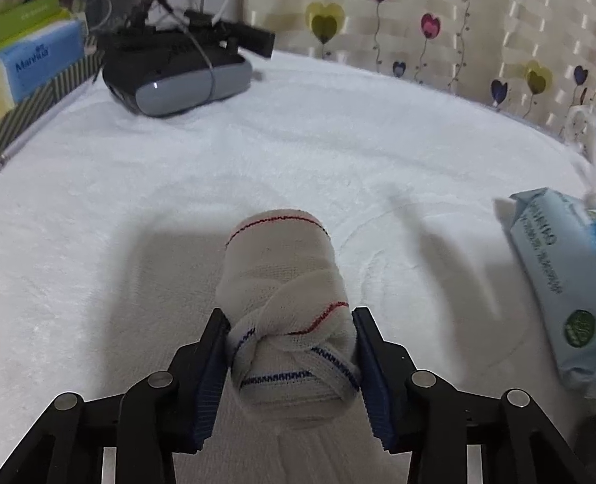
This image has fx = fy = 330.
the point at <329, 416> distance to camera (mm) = 92
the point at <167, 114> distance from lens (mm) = 262
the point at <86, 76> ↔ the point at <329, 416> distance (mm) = 456
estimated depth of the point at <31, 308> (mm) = 132
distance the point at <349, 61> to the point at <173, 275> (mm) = 495
